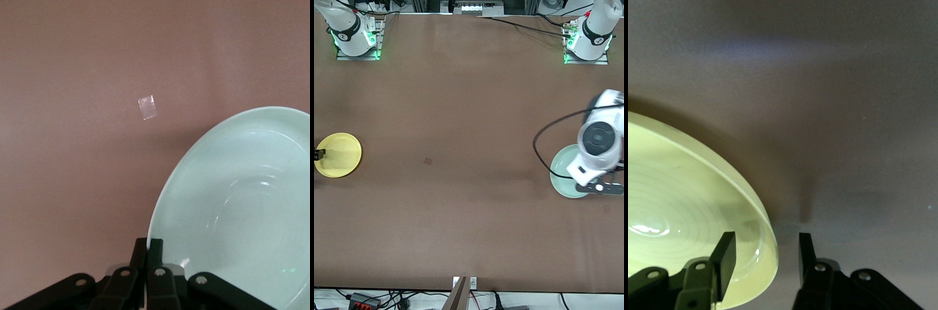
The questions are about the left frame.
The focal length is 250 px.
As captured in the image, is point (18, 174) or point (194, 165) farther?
point (18, 174)

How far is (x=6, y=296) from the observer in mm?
671

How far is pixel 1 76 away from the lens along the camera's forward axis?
19.04 inches

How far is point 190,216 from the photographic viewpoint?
18.0cm

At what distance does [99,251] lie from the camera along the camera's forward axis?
18.09 inches

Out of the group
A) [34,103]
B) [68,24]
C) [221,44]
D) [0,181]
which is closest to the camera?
[221,44]

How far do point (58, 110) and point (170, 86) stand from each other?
0.696 feet

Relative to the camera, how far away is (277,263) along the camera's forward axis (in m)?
0.18

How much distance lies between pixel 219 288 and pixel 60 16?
425mm

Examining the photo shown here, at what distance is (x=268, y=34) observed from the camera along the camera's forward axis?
26.2cm

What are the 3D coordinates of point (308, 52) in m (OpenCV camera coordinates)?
(0.157, -0.105, 0.248)

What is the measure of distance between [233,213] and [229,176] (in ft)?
0.09

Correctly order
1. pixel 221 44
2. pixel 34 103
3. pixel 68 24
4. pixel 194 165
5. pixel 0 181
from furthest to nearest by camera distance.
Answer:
pixel 0 181 > pixel 34 103 > pixel 68 24 > pixel 221 44 > pixel 194 165

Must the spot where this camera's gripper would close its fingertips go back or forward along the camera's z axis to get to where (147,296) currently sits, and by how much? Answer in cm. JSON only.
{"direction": "back", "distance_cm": 7.0}

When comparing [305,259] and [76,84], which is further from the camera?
[76,84]

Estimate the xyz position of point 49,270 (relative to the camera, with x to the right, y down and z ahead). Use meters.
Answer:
(-0.230, 0.254, 0.550)

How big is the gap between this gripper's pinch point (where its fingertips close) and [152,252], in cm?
2.6

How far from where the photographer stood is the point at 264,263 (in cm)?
17.8

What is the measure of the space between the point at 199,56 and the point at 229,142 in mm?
169

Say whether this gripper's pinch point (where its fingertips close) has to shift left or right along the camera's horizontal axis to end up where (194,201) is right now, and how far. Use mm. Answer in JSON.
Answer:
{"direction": "right", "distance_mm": 32}

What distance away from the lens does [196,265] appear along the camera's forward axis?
0.18m

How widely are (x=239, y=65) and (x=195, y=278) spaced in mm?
247

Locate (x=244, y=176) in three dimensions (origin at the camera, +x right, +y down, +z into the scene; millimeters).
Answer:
(63, 15, 174)

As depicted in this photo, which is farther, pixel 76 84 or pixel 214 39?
pixel 76 84

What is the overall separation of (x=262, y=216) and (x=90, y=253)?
389mm

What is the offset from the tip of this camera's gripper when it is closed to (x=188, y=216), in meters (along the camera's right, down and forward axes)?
(0.028, -0.020, 0.016)

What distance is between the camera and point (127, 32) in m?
0.34
